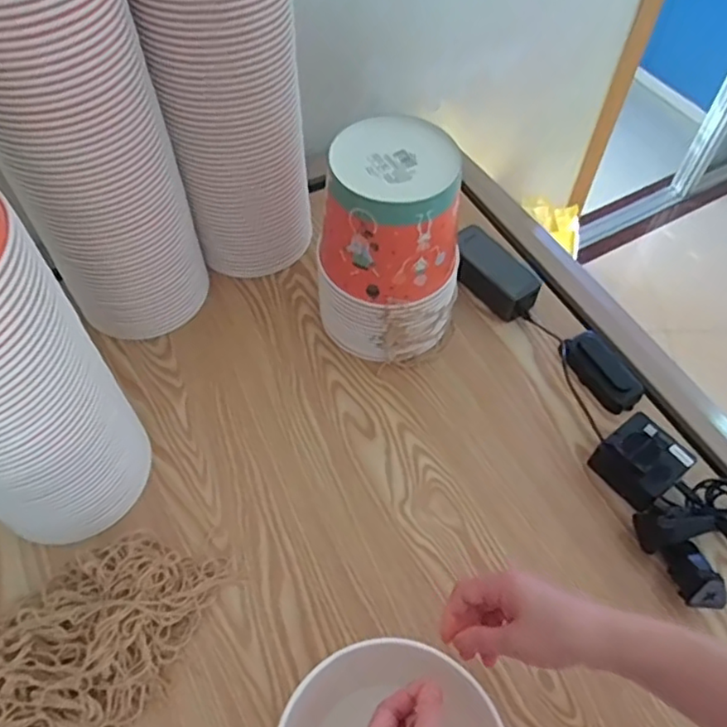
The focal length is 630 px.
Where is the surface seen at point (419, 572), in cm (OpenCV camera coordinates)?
(5.6, 21.1, 63.0)

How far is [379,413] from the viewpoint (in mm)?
725

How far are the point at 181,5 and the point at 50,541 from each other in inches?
21.02

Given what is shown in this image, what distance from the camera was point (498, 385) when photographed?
756 millimetres

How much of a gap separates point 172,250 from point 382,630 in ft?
1.52

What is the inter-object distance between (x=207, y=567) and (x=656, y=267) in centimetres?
174.4

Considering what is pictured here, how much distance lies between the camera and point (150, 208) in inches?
25.72

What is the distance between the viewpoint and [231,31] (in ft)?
1.99

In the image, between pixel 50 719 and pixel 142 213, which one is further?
pixel 142 213

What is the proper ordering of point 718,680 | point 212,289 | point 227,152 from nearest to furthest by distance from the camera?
point 718,680
point 227,152
point 212,289

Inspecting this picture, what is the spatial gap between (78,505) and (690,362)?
6.493 feet

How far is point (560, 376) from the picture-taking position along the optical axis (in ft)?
2.47

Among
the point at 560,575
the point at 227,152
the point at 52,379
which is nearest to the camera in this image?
the point at 52,379

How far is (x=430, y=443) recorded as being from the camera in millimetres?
708

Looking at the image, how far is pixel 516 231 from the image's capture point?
0.91 m

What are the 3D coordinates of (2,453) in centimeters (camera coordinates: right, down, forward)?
(-28.2, 7.0, 48.8)

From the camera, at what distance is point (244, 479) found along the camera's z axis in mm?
677

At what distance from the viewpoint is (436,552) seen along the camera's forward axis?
0.64 meters

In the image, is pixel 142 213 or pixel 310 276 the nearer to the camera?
pixel 142 213

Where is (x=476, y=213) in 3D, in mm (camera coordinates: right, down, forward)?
(165, -220, 915)

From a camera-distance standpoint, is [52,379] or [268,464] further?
[268,464]

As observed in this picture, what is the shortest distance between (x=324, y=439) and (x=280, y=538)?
121mm

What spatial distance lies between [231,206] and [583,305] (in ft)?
1.52
